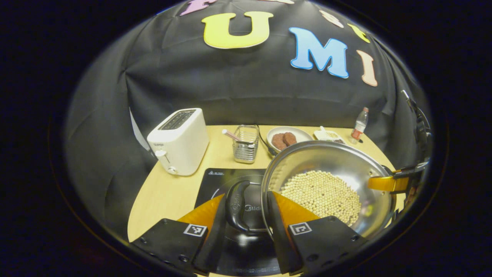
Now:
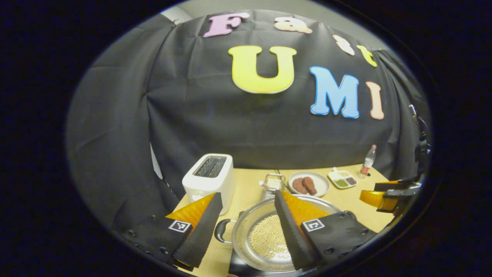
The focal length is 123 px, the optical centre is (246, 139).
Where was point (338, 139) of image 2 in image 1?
[323, 96]
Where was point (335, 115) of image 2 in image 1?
[320, 71]
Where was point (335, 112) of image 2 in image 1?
[320, 68]
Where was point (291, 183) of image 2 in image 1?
[270, 139]
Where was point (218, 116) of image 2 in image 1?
[191, 74]
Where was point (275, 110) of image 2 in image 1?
[249, 62]
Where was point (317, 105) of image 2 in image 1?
[298, 60]
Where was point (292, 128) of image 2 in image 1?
[269, 80]
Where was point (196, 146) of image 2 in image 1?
[172, 106]
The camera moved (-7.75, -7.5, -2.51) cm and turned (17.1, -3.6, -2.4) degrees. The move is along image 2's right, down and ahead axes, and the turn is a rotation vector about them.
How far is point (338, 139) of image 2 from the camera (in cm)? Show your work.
In image 1: (323, 96)
Lens distortion: too large to triangulate
Depth by eye ≈ 55.2 cm
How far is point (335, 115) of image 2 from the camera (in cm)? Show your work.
In image 1: (320, 71)
Lens distortion: too large to triangulate
Depth by eye ≈ 50.8 cm
